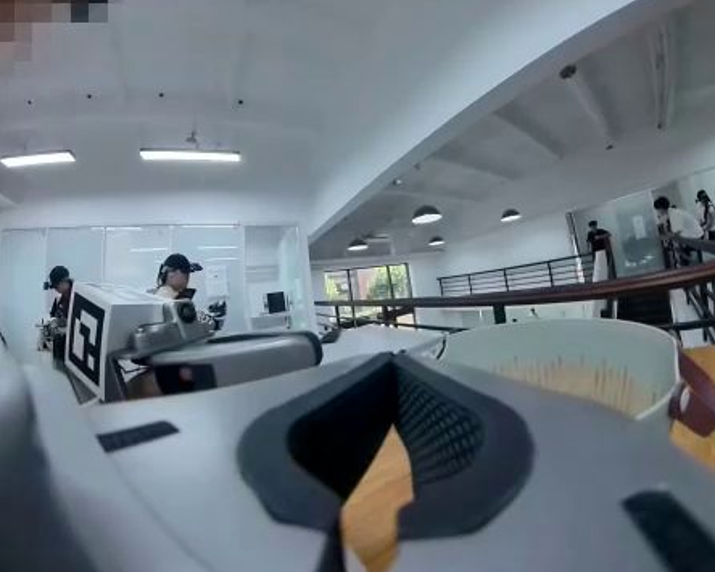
Which is closer: the spot at (554, 248), the spot at (287, 78)?
Depth-wise, of the spot at (554, 248) and the spot at (287, 78), the nearer is the spot at (287, 78).
Which is closer to the camera if you compare the spot at (535, 97) and the spot at (326, 31)?
In the comparison between the spot at (535, 97) and the spot at (326, 31), the closer to the camera is the spot at (326, 31).
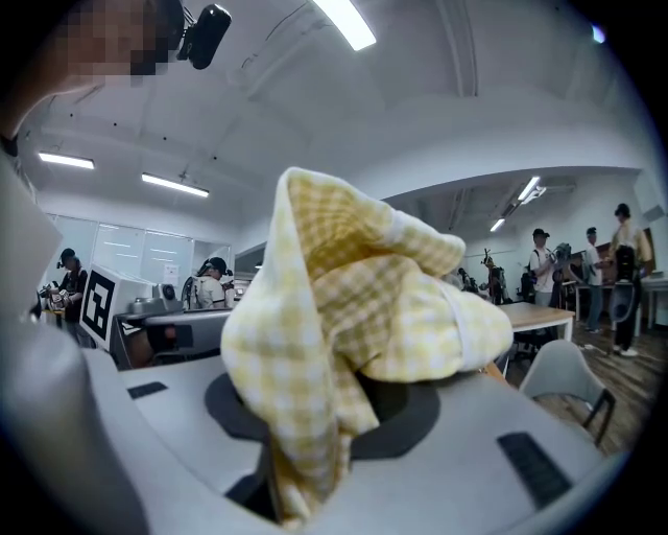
Which is closer: the spot at (291, 145), the spot at (265, 180)?
Depth-wise, of the spot at (291, 145) and the spot at (265, 180), the nearer is the spot at (291, 145).
Which is closer to the camera if you compare the spot at (246, 169) and the spot at (411, 176)?
In the comparison between the spot at (246, 169) and the spot at (411, 176), the closer to the camera is the spot at (411, 176).
